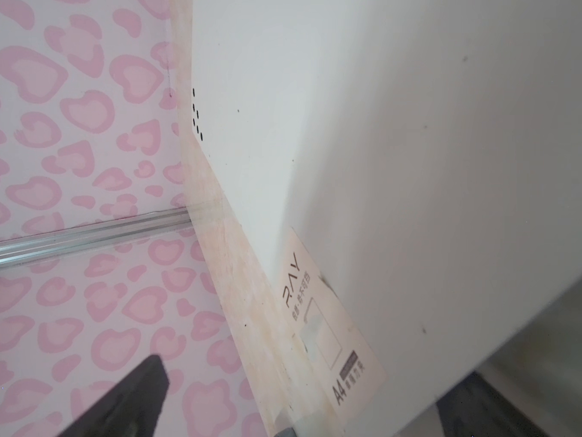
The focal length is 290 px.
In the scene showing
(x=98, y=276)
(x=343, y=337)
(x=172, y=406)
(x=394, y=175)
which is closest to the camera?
(x=394, y=175)

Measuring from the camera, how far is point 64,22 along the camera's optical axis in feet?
1.28

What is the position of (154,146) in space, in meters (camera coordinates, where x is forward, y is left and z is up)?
(0.558, 0.262, 0.130)

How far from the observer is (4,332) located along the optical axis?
0.48m

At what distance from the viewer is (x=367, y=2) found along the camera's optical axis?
0.09 meters

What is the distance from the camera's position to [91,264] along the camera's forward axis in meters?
0.58

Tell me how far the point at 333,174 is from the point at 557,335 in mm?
83

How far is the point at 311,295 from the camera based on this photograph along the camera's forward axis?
0.15m

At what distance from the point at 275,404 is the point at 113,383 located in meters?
0.30

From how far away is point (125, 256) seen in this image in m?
0.61

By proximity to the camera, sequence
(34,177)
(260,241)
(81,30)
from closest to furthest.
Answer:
(260,241) → (81,30) → (34,177)

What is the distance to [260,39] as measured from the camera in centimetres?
15.6

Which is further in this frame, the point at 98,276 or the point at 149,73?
the point at 98,276

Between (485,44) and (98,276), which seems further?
(98,276)

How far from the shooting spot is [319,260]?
14.1 cm

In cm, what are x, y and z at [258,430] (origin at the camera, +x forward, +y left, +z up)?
(45.3, 4.9, -30.1)

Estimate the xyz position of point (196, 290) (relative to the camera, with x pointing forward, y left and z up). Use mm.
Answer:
(590, 188, -133)

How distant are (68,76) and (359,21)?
0.51m

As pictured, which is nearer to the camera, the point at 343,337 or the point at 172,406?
the point at 343,337

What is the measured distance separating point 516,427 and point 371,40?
0.10 m

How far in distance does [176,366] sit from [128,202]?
32.2cm

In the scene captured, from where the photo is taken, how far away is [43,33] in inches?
15.38
